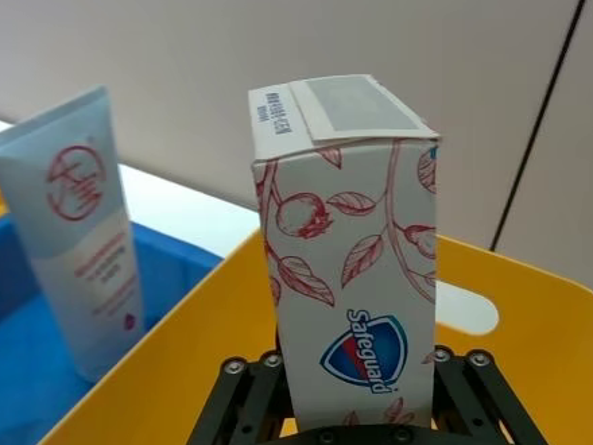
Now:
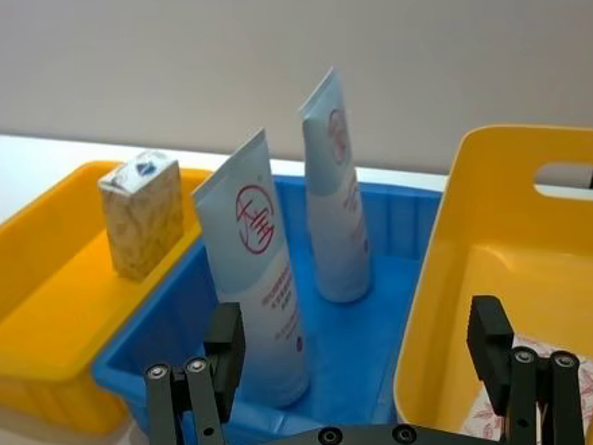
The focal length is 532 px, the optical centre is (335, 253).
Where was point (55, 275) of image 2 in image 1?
out of view
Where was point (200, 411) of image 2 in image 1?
on the gripper
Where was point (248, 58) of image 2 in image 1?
[113, 36]
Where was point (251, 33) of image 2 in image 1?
[116, 6]
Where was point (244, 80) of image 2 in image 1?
[109, 60]
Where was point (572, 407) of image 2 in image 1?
on the gripper
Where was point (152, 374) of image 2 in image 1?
on the gripper
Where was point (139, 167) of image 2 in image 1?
out of view
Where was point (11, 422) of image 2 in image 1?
out of view
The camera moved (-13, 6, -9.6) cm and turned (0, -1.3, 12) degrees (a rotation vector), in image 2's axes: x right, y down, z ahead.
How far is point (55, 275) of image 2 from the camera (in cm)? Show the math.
Same point in image 1: out of view, so can't triangulate
Estimated depth ≈ 46.4 cm
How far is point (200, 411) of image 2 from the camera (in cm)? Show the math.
Same point in image 1: it moves with the camera, so can't triangulate
Estimated depth ≈ 14.1 cm
